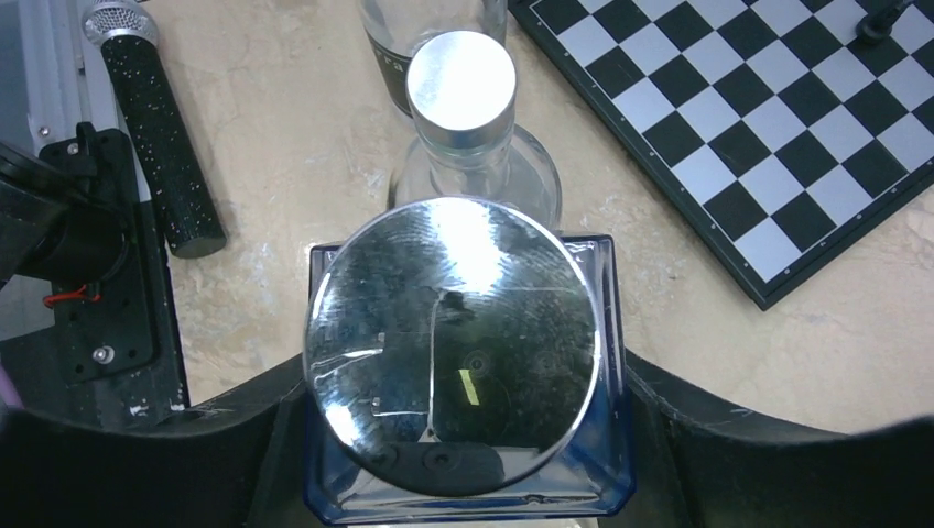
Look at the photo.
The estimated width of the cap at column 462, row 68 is 3.2 cm.
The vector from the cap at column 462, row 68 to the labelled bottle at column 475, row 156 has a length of 2.7 cm.
